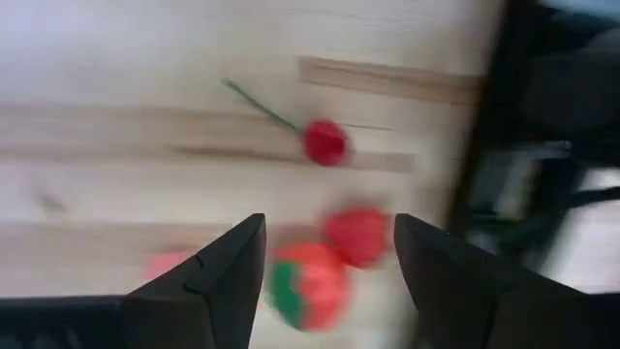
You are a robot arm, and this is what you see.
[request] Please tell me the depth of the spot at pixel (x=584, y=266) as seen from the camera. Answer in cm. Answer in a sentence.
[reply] From the viewpoint of this photo, the spot at pixel (x=584, y=266) is 23.7cm away.
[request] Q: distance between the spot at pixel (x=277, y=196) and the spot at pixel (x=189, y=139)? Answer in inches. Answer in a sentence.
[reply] Going straight from the spot at pixel (x=277, y=196) to the spot at pixel (x=189, y=139) covers 2.1in.
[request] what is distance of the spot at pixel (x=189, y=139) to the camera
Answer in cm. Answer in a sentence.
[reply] Seen from the camera, the spot at pixel (x=189, y=139) lies at a depth of 14.8cm.
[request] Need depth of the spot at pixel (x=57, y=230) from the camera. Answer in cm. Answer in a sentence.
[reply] In this image, the depth of the spot at pixel (x=57, y=230) is roughly 15.3cm.
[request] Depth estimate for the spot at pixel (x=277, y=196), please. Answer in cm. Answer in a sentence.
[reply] From where the picture was taken, the spot at pixel (x=277, y=196) is about 16.8cm away.
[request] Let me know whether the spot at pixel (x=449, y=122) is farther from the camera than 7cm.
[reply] Yes
